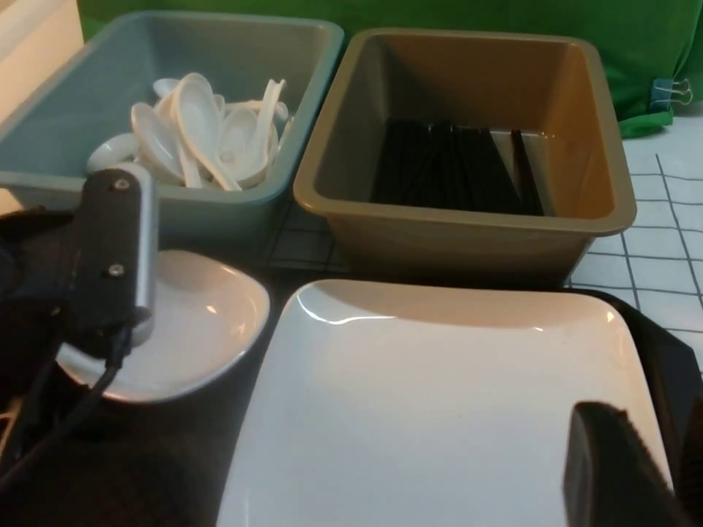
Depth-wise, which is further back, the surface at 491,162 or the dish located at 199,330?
the surface at 491,162
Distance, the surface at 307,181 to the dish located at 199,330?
approximately 5.0 inches
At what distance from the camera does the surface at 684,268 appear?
approximately 20.1 inches
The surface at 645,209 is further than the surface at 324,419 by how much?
approximately 6.3 inches
